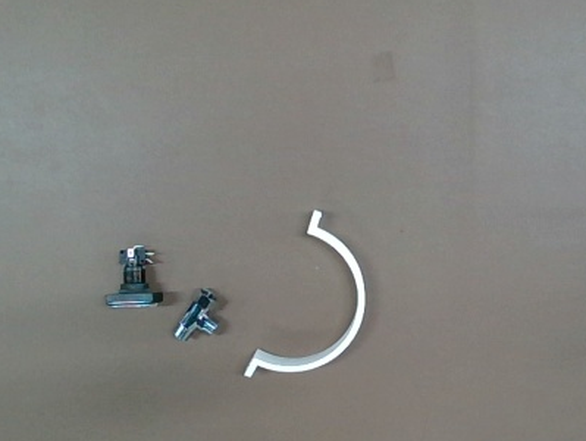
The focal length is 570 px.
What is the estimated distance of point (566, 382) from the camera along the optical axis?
0.60 meters

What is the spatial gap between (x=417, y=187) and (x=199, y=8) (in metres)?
0.30

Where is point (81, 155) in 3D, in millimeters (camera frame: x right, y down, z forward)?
(-224, -69, 639)

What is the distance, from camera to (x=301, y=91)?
2.008 ft

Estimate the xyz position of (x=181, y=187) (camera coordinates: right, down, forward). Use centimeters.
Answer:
(-11.8, -3.5, 63.1)

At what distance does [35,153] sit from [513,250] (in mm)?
526

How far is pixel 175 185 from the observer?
63.2 centimetres

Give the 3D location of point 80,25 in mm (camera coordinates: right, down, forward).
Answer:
(-221, -203, 630)

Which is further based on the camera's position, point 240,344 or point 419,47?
point 240,344

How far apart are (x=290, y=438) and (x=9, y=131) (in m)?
0.45

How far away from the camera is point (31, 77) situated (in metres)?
0.64

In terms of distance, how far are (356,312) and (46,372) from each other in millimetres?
354

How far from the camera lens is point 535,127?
0.59 m

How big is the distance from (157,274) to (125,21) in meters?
0.27

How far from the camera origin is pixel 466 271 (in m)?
0.61

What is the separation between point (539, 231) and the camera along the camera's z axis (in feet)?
1.96

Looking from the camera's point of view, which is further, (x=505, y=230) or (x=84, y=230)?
(x=84, y=230)

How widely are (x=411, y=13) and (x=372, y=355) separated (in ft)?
1.21

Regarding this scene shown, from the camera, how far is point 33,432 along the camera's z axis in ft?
2.18

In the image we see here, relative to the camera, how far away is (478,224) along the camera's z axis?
0.60 metres

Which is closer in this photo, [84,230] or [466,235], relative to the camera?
[466,235]
